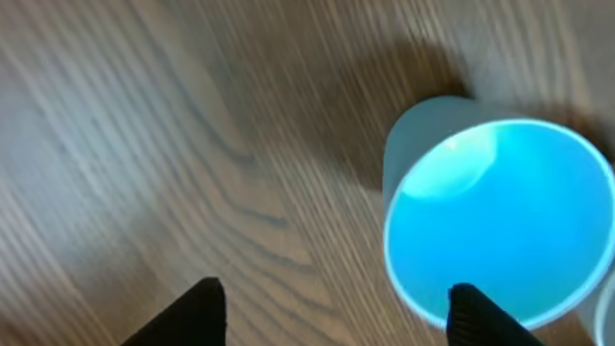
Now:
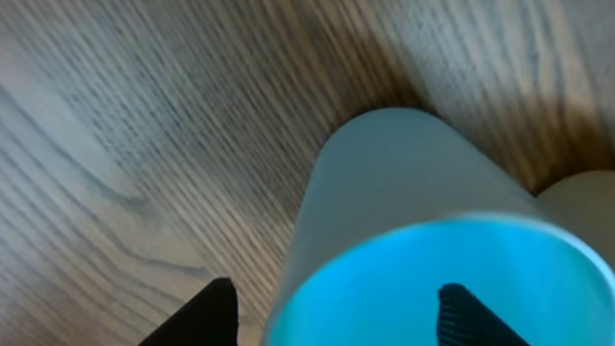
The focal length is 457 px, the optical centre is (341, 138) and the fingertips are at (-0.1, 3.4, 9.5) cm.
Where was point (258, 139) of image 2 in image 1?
[347, 114]
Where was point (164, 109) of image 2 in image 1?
[281, 84]
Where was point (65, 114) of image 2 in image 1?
[206, 81]
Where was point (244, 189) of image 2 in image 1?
[329, 155]
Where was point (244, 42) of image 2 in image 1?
[348, 38]
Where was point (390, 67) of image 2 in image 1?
[448, 67]
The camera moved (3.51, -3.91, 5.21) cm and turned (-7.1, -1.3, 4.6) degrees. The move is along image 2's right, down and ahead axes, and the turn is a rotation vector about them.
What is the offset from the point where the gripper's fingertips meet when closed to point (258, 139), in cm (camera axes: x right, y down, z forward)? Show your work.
In image 1: (347, 114)
Lens distortion: small
With the camera's turn undone = (347, 114) rotated by (7.1, 1.3, -4.6) degrees = (353, 56)
Disparity in x = 353 - 258 = 95 px
Pixels from centre = 353 - 341 = 12 px
Depth = (focal length * move right - pixels from centre * move ahead) / disparity = (457 * 3.51 - 12 * 5.21) / 95 = (1604.07 - 62.52) / 95 = 1541.55 / 95 = 16.2 cm
Right of the camera = (x - centre x) * depth / focal length = (258 - 341) * 16.2 / 457 = -2.9 cm
Down from the camera = (y - centre y) * depth / focal length = (139 - 138) * 16.2 / 457 = 0.0 cm
Offset = (right, down, depth) - fingertips = (-2.9, 0.0, 16.2) - (-0.1, 3.4, 9.5) = (-2.8, -3.4, 6.7) cm
Between the fingers? no
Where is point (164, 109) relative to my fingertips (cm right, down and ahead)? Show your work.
In image 1: (281, 84)
Lens distortion: small
With the camera's turn undone = (281, 84) rotated by (7.1, 1.3, -4.6) degrees = (284, 30)
Disparity in x = 284 - 164 = 120 px
Pixels from centre = 284 - 341 = -57 px
Depth = (focal length * move right - pixels from centre * move ahead) / disparity = (457 * 3.51 - (-57) * 5.21) / 120 = (1604.07 - (-296.97)) / 120 = 1901.04 / 120 = 15.8 cm
Right of the camera = (x - centre x) * depth / focal length = (164 - 341) * 15.8 / 457 = -6.1 cm
Down from the camera = (y - centre y) * depth / focal length = (109 - 138) * 15.8 / 457 = -1.0 cm
Offset = (right, down, depth) - fingertips = (-6.1, -1.0, 15.8) - (-0.1, 3.4, 9.5) = (-6.0, -4.4, 6.3) cm
Between the fingers? no
